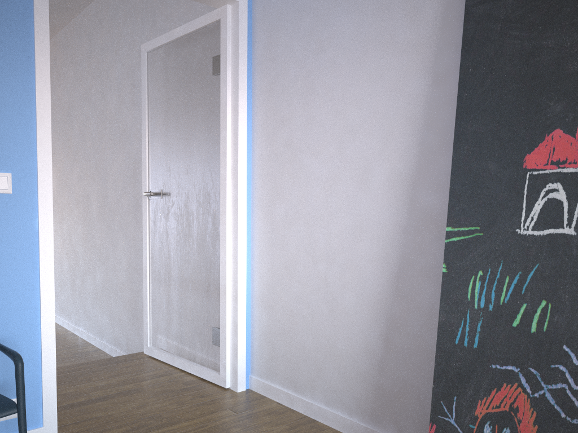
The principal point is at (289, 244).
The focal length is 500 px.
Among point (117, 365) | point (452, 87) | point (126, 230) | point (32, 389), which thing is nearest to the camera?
point (452, 87)

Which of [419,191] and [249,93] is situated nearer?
[419,191]

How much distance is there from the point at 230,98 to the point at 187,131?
0.42 m

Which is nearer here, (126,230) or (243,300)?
(243,300)

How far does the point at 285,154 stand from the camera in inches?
98.0

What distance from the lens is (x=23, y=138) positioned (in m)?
1.99

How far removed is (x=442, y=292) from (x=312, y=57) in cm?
128

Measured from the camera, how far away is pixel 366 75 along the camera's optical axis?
2.08m

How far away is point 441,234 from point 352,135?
1.98 ft

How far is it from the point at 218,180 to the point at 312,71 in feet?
2.61

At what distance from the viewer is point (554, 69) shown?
143 centimetres

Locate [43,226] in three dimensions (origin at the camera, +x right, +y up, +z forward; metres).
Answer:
(-1.00, 0.07, 2.04)

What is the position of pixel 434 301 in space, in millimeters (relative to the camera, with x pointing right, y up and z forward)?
(542, -214, 1864)

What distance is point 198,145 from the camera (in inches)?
113

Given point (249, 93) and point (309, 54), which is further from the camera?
point (249, 93)

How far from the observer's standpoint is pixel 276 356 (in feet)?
8.53

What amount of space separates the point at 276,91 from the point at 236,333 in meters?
1.29

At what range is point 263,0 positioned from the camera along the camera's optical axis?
2583mm

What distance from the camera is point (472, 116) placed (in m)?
1.61

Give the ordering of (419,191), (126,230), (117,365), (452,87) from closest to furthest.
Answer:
1. (452,87)
2. (419,191)
3. (117,365)
4. (126,230)

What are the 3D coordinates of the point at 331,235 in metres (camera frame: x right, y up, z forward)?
(0.19, 0.04, 2.26)

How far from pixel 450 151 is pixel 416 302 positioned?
22.8 inches

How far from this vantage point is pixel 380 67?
2018 mm
